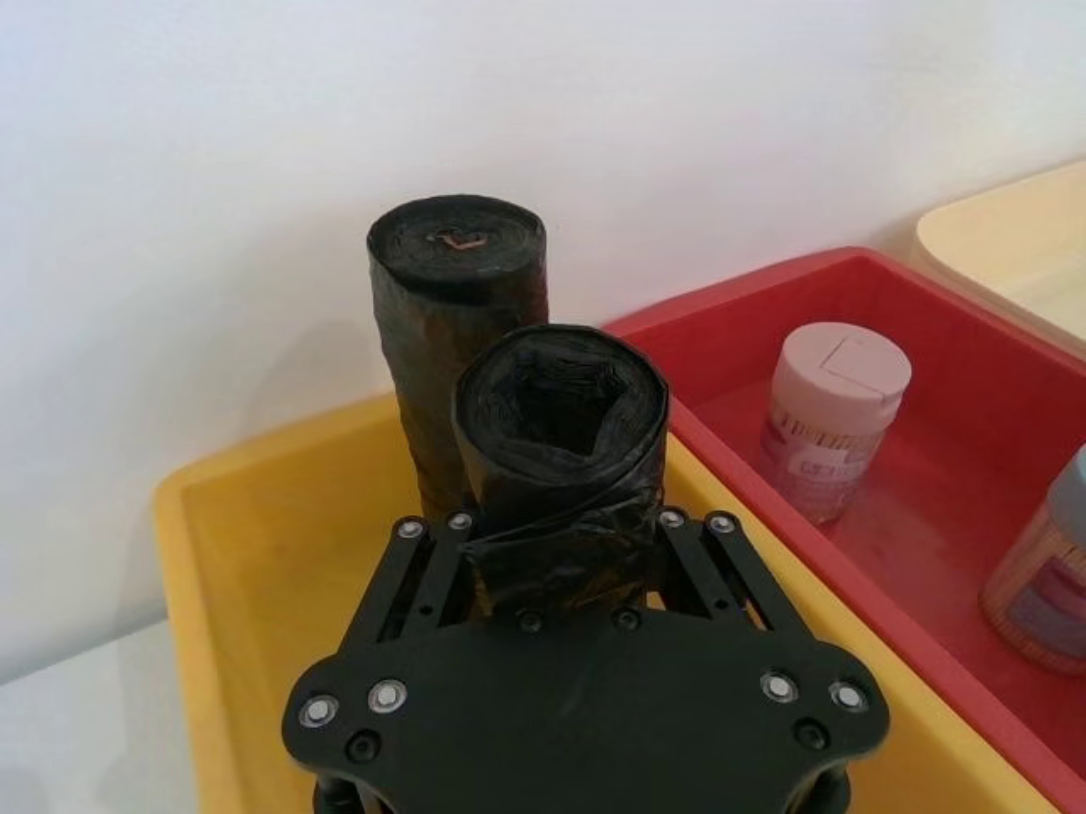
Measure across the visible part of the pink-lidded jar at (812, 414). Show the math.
Actual span ~ 4.5 cm
Opposite edges: (773, 399), (881, 441)
Apparent span = sqrt((881 - 773)**2 + (441 - 399)**2) = 116 px
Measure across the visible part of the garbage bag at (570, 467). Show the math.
Actual span ~ 4.0 cm
Opposite edges: (466, 470), (661, 465)
Apparent span = sqrt((661 - 466)**2 + (470 - 465)**2) = 195 px
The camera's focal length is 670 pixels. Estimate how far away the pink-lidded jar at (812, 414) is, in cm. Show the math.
Distance from the camera = focal length * actual span / apparent span = 670 * 4.5 / 116 = 26.0 cm
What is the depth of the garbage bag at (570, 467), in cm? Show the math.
Distance from the camera = focal length * actual span / apparent span = 670 * 4.0 / 195 = 13.7 cm
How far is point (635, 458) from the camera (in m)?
0.130
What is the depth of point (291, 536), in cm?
27.1
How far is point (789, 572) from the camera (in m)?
0.205
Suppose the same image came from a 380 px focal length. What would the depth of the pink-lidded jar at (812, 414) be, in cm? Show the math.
Distance from the camera = focal length * actual span / apparent span = 380 * 4.5 / 116 = 14.7 cm
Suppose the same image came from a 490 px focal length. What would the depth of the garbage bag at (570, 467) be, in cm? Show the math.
Distance from the camera = focal length * actual span / apparent span = 490 * 4.0 / 195 = 10.1 cm
